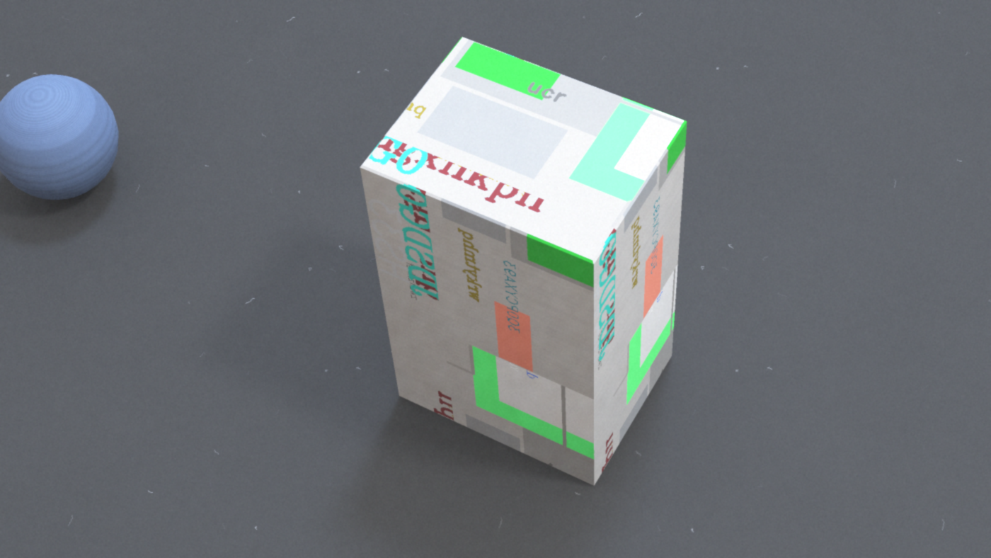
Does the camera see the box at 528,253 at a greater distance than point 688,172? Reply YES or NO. NO
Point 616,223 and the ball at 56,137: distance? Just about 29.3 cm.
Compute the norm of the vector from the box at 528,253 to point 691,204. Best guess: 20.5 cm.
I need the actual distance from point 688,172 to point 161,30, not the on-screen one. It's about 27.7 cm.
